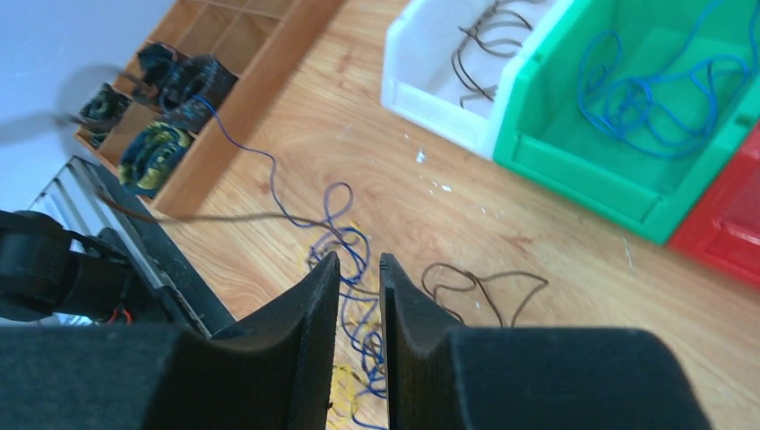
**left or right of the gripper, the red bin at (716, 236)?
1. left
2. right**
2

**How far into the scene is the white plastic bin at (407, 80), counting from the camera?
1. 8 in
2. 14 in**
2

**Say whether the arm needs to shift left or right to align with the white plastic bin at (407, 80).
1. left
2. right**
2

